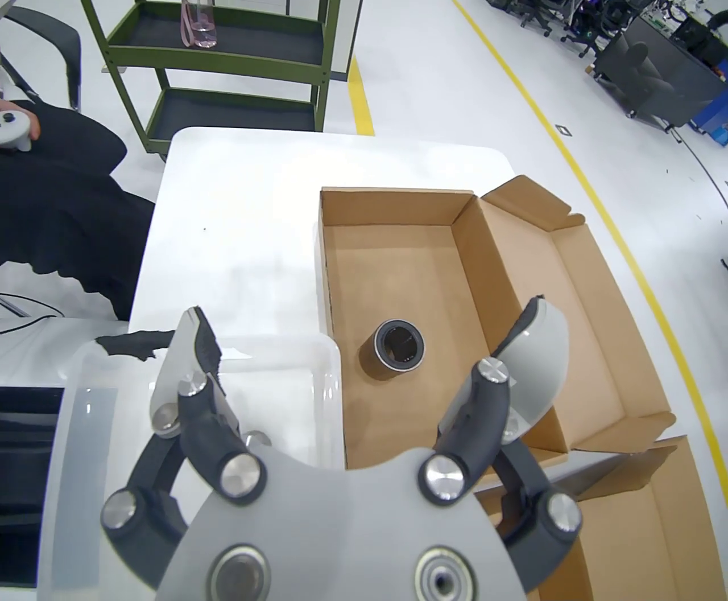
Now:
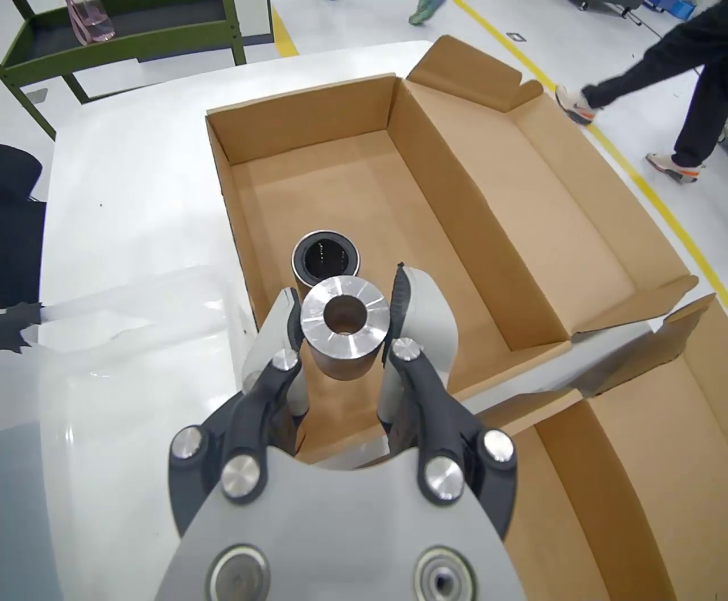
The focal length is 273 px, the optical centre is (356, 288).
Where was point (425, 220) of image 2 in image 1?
[469, 314]
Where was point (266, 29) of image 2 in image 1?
[342, 69]
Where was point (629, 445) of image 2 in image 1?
[594, 544]
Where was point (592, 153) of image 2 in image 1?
[614, 288]
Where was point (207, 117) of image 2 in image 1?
[321, 192]
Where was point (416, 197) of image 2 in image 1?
[464, 291]
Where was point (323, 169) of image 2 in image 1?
[394, 248]
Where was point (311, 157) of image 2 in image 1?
[387, 235]
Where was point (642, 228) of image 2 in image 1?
[640, 363]
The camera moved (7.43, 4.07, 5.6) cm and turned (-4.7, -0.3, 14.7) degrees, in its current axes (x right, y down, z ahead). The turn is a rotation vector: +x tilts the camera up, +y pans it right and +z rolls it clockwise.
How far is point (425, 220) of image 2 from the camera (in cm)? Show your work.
Match in image 1: (469, 314)
Lens distortion: small
Without the rotation = (469, 314) rotated by (4.7, 0.3, -14.7) degrees = (471, 262)
Parallax in x = 471 - 425 = 46 px
Pixels from centre = 471 - 356 = 115 px
Depth = (focal length * move right - pixels from centre * move ahead) / parallax = (273 * 7.43 - 115 * 5.6) / 46 = (2028.39 - 644) / 46 = 1384.39 / 46 = 30.1 cm
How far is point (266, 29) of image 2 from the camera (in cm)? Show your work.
Match in image 1: (342, 69)
Lens distortion: too large to triangulate
Depth by eye ≈ 136.5 cm
